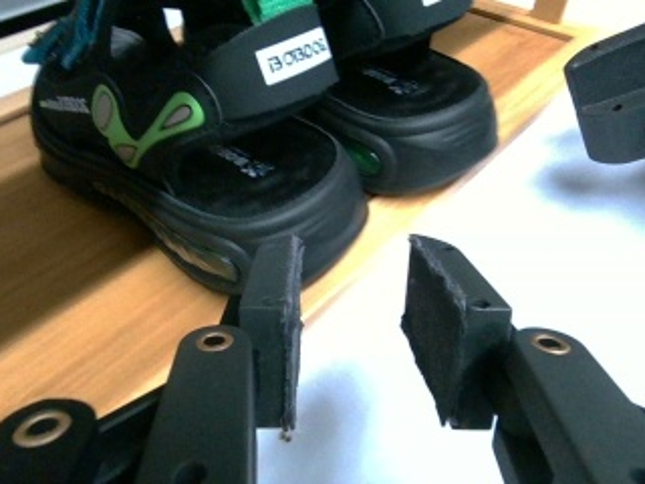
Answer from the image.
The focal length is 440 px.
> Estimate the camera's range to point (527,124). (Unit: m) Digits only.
0.221
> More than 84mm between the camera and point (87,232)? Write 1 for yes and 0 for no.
1
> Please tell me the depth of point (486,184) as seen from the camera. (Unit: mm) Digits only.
200
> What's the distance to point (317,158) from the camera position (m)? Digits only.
0.154
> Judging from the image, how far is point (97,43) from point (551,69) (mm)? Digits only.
228
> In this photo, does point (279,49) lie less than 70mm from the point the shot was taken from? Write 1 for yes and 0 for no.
0
